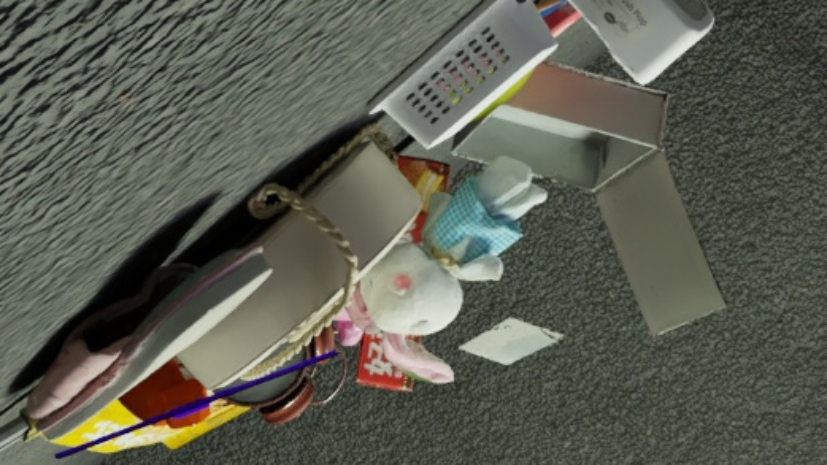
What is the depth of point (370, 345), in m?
1.48
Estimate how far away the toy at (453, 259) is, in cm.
111.6
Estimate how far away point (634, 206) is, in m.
1.34
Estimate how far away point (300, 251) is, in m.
1.03
